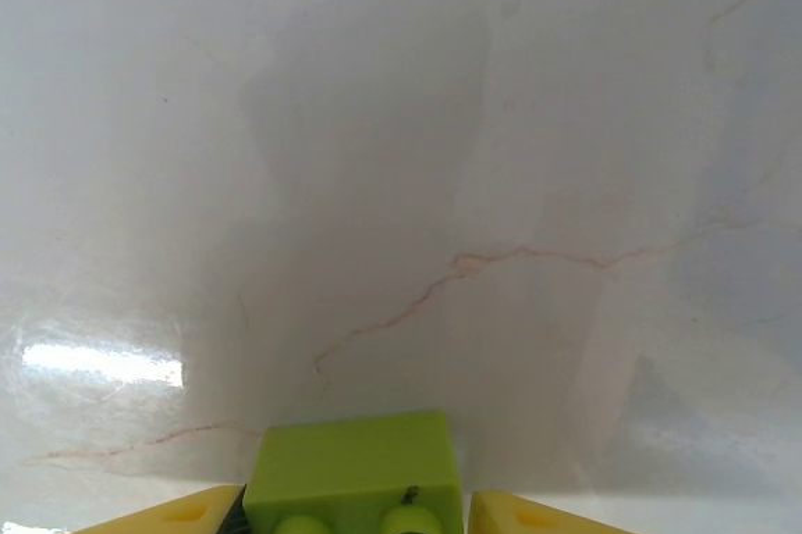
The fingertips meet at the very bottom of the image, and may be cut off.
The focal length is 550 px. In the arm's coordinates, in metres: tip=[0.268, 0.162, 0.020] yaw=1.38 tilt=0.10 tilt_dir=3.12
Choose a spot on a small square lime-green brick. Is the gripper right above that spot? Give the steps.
Small square lime-green brick: at (357, 463)
Spot straight below the gripper: (361, 512)
Offset right in the image ≈ -0.001 m
Offset up in the image ≈ 0.013 m
Image right, in the arm's axes = (cos(yaw), sin(yaw)) = (cos(1.38), sin(1.38)) = (0.190, 0.982)
Image up, in the arm's axes = (-sin(yaw), cos(yaw)) = (-0.982, 0.190)
Move = offset right × image right + offset up × image up = -0.001 × (0.190, 0.982) + 0.013 × (-0.982, 0.190) = (-0.013, 0.001) m
Goal = tip + move = (0.268, 0.162) + (-0.013, 0.001) = (0.255, 0.163) m
Distance to move = √((-0.013)² + 0.001²) = 0.013 m
Lined up (within 0.02 m)? 0.013 < 0.02, so yes
